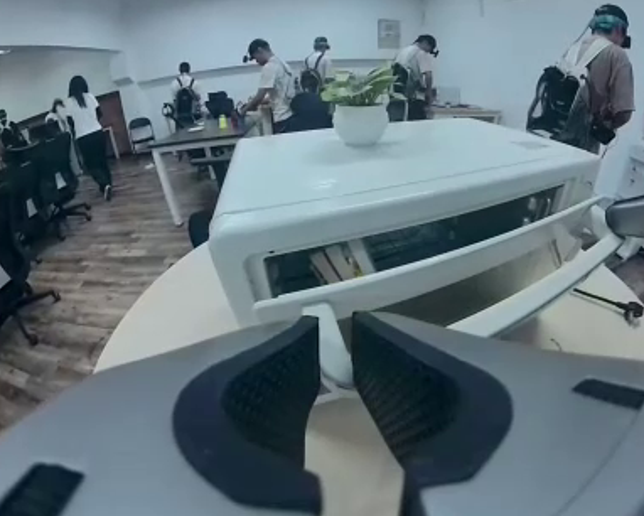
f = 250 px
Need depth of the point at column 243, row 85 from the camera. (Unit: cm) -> 348.7 cm.
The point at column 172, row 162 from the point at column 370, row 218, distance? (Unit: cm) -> 442.7 cm.
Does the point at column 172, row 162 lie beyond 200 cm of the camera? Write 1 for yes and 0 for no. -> 1
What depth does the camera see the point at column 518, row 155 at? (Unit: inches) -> 7.7 in.
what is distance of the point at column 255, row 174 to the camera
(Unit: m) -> 0.193 m.
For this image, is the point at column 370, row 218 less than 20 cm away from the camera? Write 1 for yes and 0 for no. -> 1
